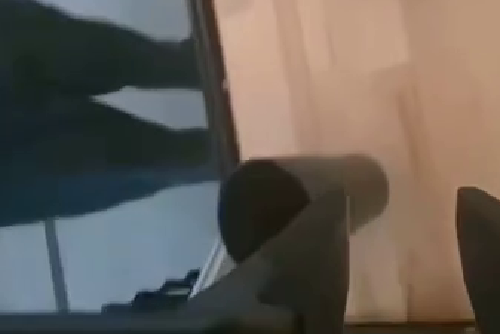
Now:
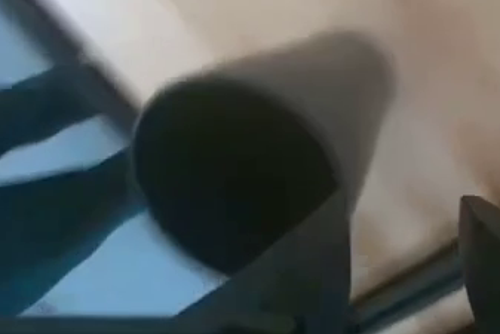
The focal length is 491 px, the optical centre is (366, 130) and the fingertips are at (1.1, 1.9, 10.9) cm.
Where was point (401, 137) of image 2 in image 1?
[372, 240]
